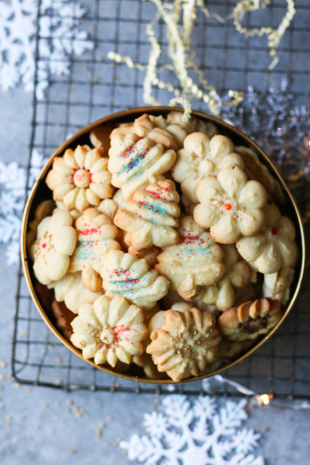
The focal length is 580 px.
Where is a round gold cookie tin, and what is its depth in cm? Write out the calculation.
Position in the image: (122, 118)
Opposite edges: (23, 218), (301, 227)
Size in the image = sqrt((301 - 23)^2 + (227 - 218)^2) = 278 px
True size: about 17.6 cm
Distance = focal length * true size / size in the image = 580 * 17.6 / 278 = 36.7 cm
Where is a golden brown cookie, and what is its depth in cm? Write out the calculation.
Position in the image: (184, 343)
Opposite edges: (158, 369), (213, 315)
Size in the image = sqrt((213 - 158)^2 + (369 - 315)^2) = 77 px
True size: about 4.6 cm
Distance = focal length * true size / size in the image = 580 * 4.6 / 77 = 34.6 cm
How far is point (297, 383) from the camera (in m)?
0.47
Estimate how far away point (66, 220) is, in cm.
34.7
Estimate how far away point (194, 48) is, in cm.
47.2
